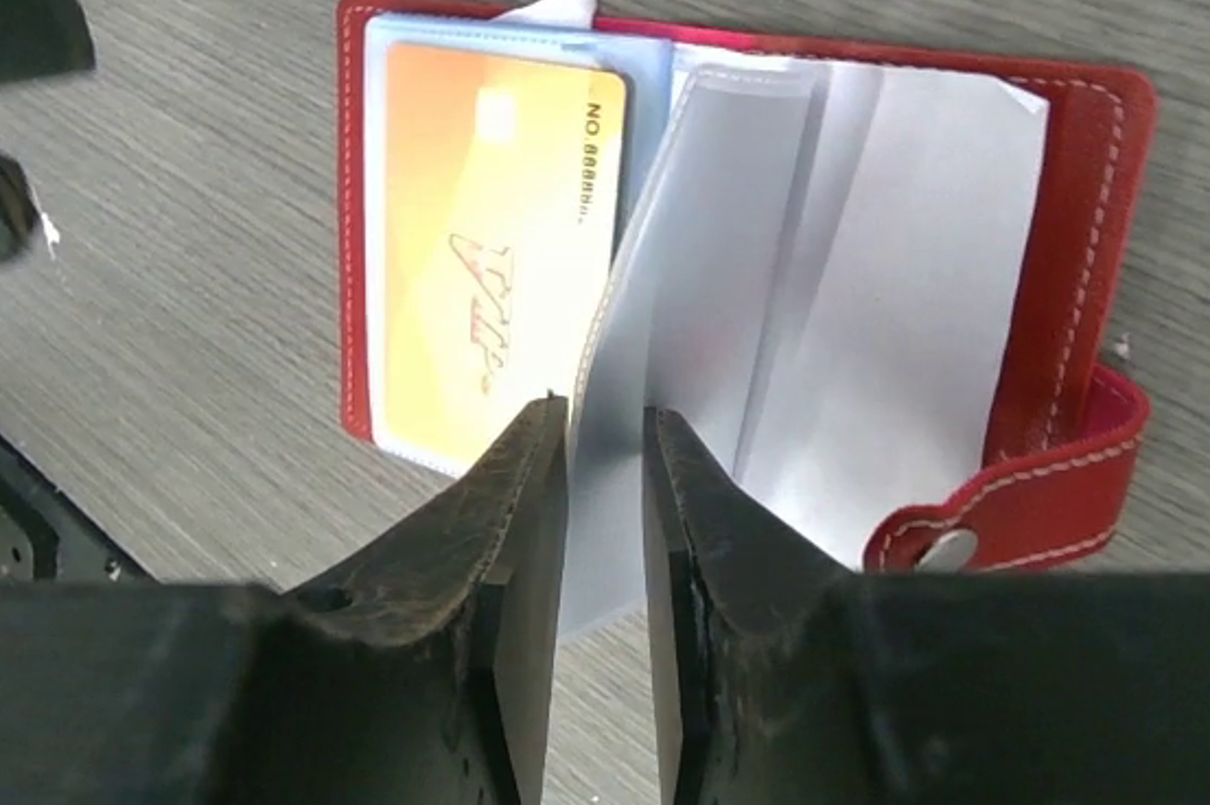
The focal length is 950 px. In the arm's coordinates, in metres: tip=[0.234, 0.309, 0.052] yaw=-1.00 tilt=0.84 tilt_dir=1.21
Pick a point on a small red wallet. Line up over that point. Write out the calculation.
Small red wallet: at (1038, 506)
Going straight down, the gripper lands at: (596, 426)
Error right in the image ~ 0.063 m
Error up in the image ~ -0.002 m
Image right, in the arm's axes = (cos(yaw), sin(yaw)) = (cos(-1.00), sin(-1.00)) = (0.540, -0.841)
Image up, in the arm's axes = (-sin(yaw), cos(yaw)) = (0.841, 0.540)
Move = error right * image right + error up * image up = 0.063 * (0.540, -0.841) + (-0.002) * (0.841, 0.540) = (0.032, -0.054) m
Goal = tip + move = (0.234, 0.309) + (0.032, -0.054) = (0.266, 0.255) m
Length of the move = sqrt(0.032**2 + (-0.054)**2) = 0.063 m
Lined up already (within 0.02 m)? 0.063 >= 0.02, so no
